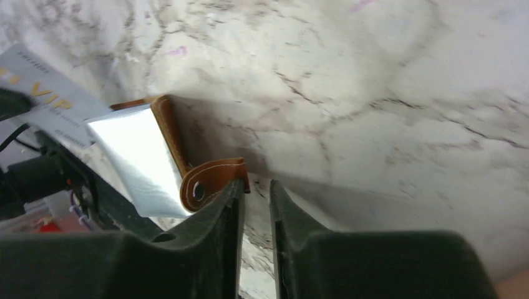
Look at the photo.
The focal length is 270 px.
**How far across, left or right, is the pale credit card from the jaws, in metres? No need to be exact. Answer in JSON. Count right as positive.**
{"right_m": -0.15}

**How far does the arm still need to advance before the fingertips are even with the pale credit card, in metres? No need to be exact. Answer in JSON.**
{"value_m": 0.08}

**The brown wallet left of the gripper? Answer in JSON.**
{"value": true}

